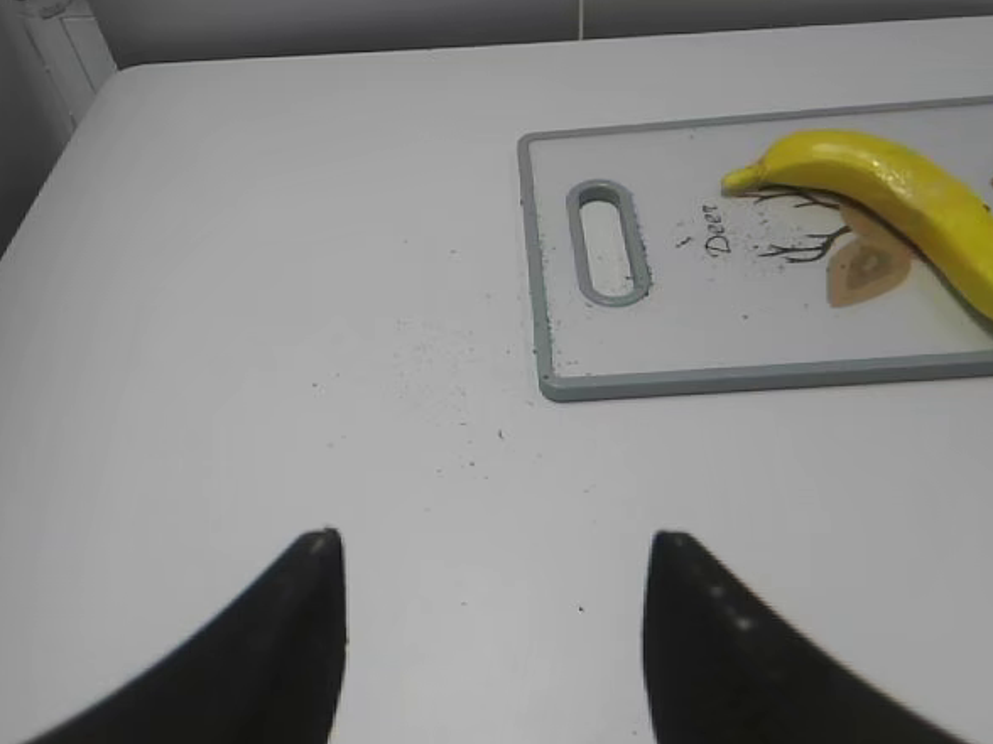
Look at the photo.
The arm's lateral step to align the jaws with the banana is 24.1 cm right.
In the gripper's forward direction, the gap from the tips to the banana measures 35.0 cm.
